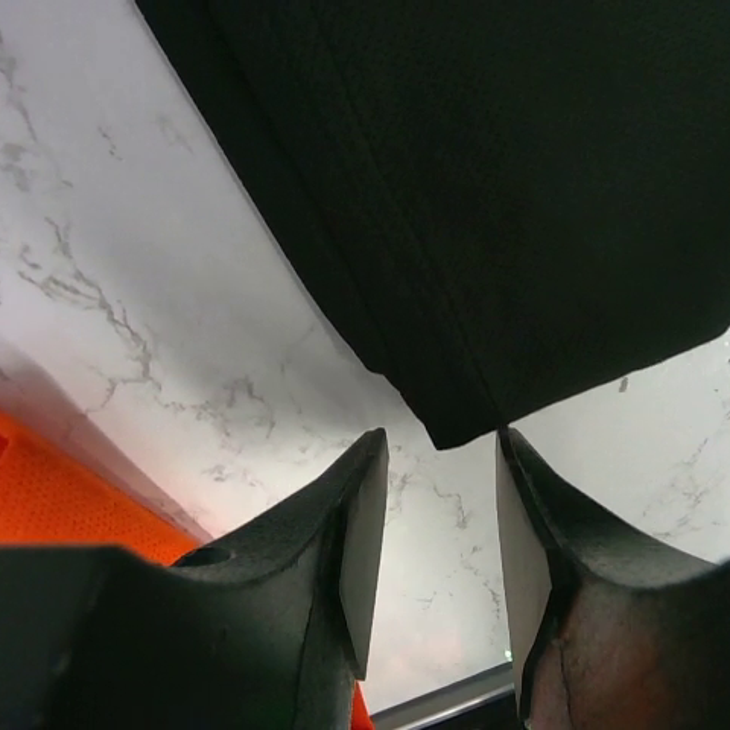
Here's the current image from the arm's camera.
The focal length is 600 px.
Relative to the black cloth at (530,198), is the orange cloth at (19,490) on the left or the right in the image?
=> Left
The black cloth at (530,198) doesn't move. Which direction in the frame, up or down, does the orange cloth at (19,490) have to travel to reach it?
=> Up
